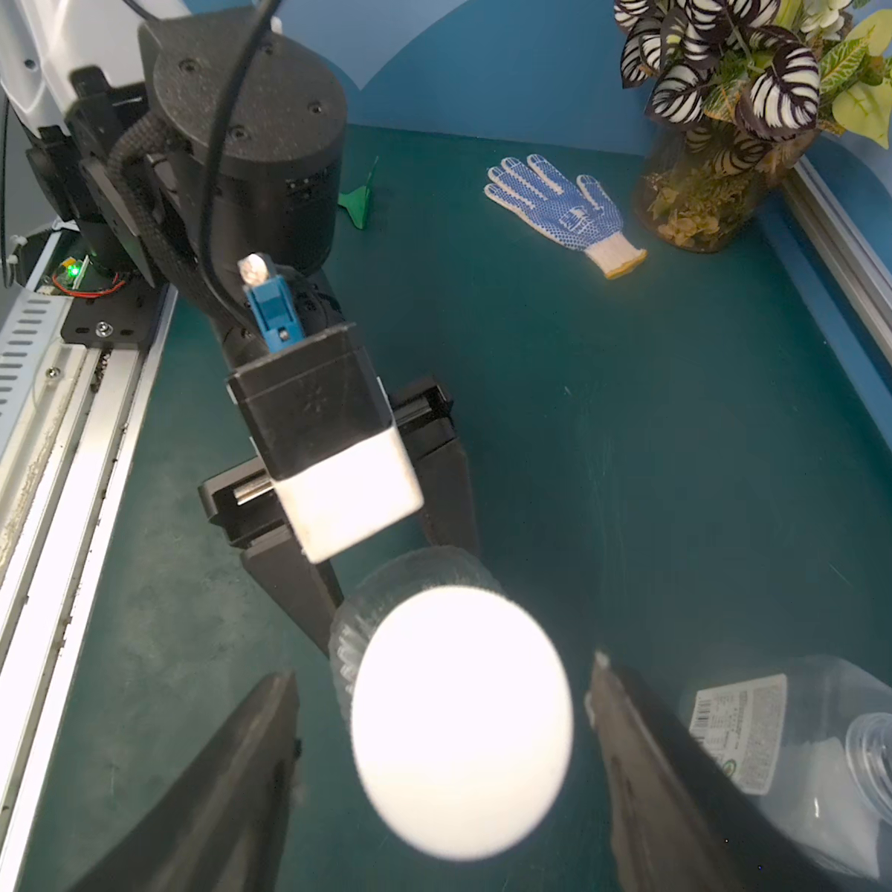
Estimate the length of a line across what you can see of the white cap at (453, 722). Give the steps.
Physical span: about 3.8 cm
Endpoints: (351, 722), (571, 722)
Span in the image = 571 - 351 = 220 px
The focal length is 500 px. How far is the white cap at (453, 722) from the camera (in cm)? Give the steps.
Distance from the camera = focal length * physical span / span in the image = 500 * 3.8 / 220 = 8.6 cm
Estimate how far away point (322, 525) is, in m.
0.12
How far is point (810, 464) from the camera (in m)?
0.50
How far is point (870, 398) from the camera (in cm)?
54.9
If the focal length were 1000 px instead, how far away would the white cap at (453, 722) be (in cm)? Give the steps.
Distance from the camera = focal length * physical span / span in the image = 1000 * 3.8 / 220 = 17.3 cm
